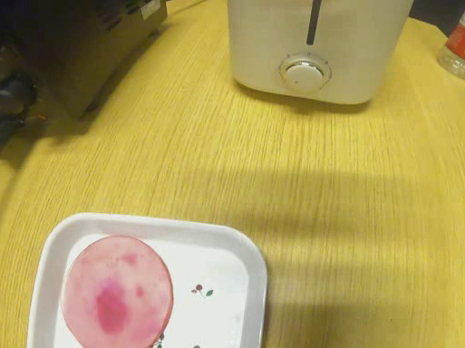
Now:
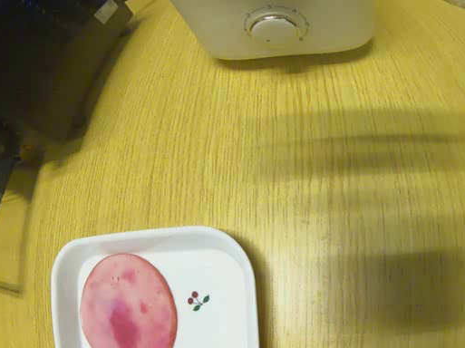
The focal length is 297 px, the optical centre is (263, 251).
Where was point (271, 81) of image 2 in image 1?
[281, 116]
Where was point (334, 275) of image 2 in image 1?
[307, 283]
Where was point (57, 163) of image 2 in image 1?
[58, 140]
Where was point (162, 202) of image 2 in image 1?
[164, 199]
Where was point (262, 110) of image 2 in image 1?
[269, 139]
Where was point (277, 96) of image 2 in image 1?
[284, 131]
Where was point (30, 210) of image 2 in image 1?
[15, 180]
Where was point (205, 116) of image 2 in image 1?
[218, 133]
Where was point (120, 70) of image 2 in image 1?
[142, 68]
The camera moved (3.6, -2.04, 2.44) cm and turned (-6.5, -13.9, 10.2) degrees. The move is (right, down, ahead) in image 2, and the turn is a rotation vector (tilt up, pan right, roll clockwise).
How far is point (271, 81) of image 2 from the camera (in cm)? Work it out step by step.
In image 1: (281, 116)
Lens distortion: too large to triangulate
Estimated depth ~ 17.7 cm
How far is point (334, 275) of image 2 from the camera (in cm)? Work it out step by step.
In image 1: (307, 283)
Lens distortion: too large to triangulate
Estimated depth ~ 14.7 cm
